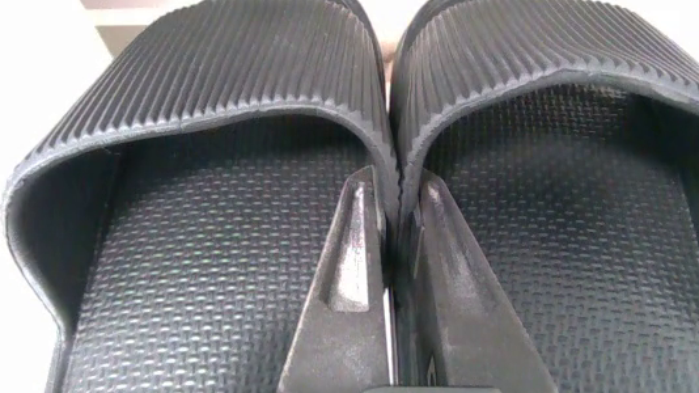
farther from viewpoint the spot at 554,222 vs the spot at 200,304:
spot at 554,222
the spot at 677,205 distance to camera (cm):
20.7
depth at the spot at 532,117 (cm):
22.8
